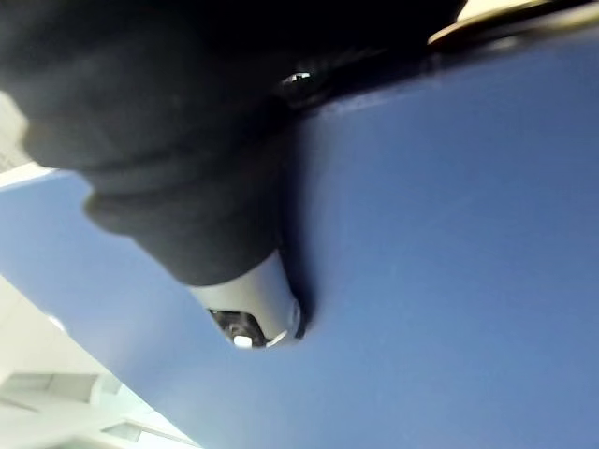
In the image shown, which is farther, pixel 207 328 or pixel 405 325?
pixel 207 328

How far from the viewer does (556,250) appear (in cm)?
7.2

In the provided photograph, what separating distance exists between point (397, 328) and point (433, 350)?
0.017 meters

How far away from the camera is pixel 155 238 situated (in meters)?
0.068

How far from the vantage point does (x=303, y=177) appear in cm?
8.1

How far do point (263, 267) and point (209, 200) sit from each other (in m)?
0.031

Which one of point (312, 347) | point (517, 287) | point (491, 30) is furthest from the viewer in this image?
point (312, 347)

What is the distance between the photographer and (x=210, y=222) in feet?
0.228

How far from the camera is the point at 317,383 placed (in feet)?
0.446

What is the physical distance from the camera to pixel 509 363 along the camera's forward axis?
0.098 meters

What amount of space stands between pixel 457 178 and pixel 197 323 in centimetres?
12.5

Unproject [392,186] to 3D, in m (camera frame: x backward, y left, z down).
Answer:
(-0.076, -0.027, -0.013)

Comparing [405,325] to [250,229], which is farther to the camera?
[405,325]

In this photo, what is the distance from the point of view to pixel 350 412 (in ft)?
0.465

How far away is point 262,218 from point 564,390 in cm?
12.1

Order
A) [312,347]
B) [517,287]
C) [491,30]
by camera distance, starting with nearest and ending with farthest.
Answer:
[491,30] < [517,287] < [312,347]

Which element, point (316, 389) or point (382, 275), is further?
point (316, 389)

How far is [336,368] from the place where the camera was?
0.124 meters

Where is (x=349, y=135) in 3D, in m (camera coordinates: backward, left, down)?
(-0.072, -0.015, -0.026)

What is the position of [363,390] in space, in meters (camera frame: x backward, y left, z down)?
(-0.128, -0.032, 0.070)

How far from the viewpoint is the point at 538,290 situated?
81mm

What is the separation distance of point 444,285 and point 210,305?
2.89 inches

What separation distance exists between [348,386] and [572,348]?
0.270ft
